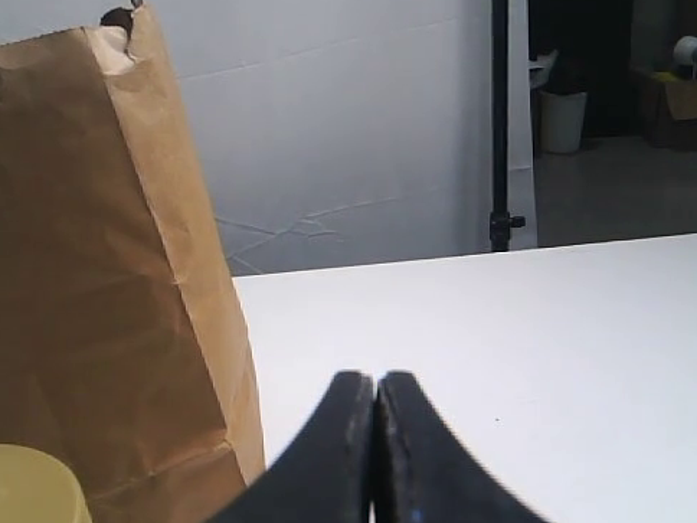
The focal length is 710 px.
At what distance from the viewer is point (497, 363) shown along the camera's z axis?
20.16 inches

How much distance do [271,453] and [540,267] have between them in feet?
1.063

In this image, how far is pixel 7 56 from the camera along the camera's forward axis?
26.4 cm

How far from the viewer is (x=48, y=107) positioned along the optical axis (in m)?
0.271

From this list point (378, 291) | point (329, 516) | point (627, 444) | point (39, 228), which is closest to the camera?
point (329, 516)

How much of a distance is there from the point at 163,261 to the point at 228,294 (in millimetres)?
99

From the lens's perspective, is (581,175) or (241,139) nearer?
(241,139)

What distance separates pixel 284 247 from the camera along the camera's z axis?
990 millimetres

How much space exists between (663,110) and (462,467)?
12.207ft

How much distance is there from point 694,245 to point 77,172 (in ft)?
1.880

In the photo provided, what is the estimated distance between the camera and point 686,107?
10.938 feet

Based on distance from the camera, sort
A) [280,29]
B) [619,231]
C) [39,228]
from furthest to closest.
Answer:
[619,231], [280,29], [39,228]

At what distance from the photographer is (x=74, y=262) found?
0.965 feet

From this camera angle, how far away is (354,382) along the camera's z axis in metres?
0.110

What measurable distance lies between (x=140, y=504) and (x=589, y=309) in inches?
15.08

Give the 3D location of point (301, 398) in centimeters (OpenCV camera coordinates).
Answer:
(-3.3, 9.6, 49.6)

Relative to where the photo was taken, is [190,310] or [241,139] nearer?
[190,310]

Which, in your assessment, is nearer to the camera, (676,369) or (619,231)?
(676,369)

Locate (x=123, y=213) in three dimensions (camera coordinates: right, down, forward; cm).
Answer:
(-9.1, -1.9, 29.0)

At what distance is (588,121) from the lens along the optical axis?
3.704 metres

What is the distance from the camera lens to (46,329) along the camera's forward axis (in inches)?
11.90

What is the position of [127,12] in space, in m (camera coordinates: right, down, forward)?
(-0.098, -0.110, 0.318)

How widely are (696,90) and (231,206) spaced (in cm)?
304.3
